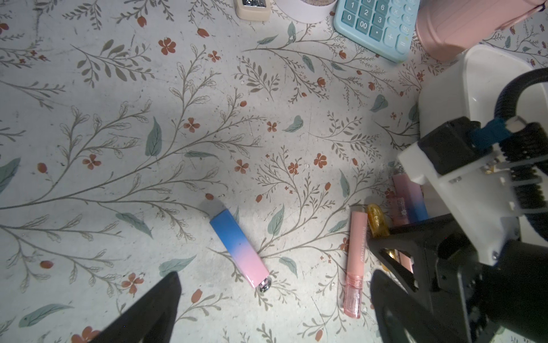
(1) Which side of the gold lipstick @ <375, 219> do I nudge, left or right, so it ends up closer to the middle of the image?
(a) left (b) right
Solution: b
(2) Seen from the camera, does reaching the gloss tube @ <356, 264> from its right put the hand between the blue-pink lipstick @ <239, 247> and the gloss tube @ <356, 264>?
(a) no (b) yes
Solution: a
(3) If this photo were mirrored by mistake, on which side of the gloss tube @ <356, 264> would the blue-pink lipstick @ <239, 247> appear, right or left?
(a) right (b) left
Solution: a
